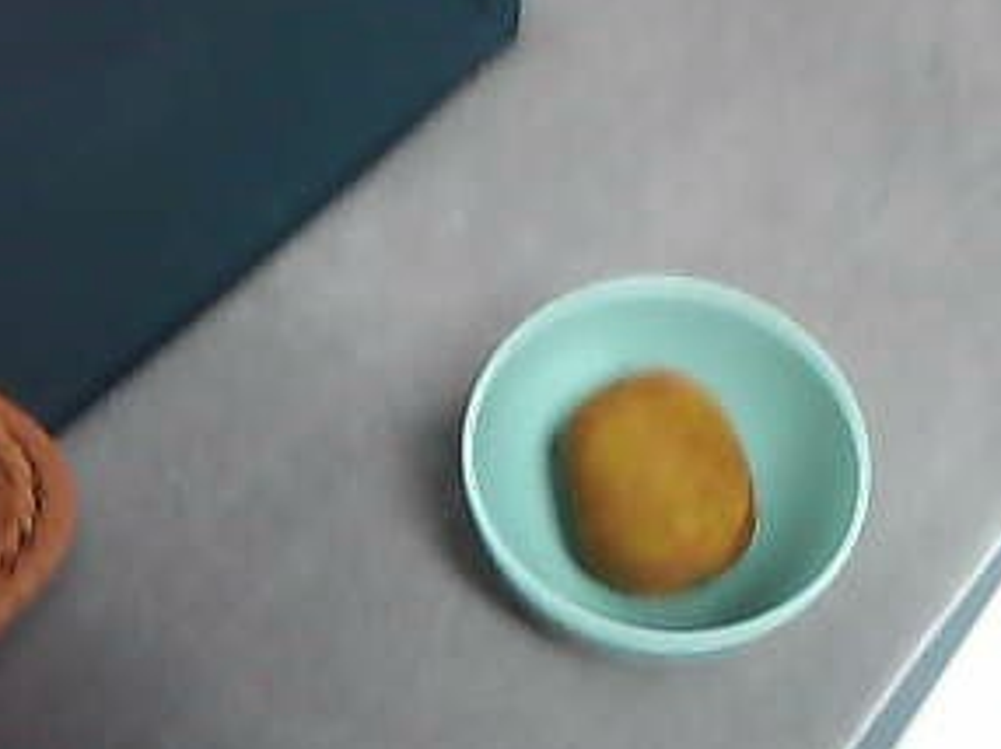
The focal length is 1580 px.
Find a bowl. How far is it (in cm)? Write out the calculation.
Pixel: (631, 327)
Edge pixels: (463, 467), (869, 467)
Size in the image = 869 - 463 = 406 px
Actual size ≈ 12.0 cm
Depth = focal length * actual size / size in the image = 1580 * 12.0 / 406 = 46.7 cm
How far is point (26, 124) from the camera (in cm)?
54.7
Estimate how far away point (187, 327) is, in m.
0.52
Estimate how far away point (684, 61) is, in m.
0.61
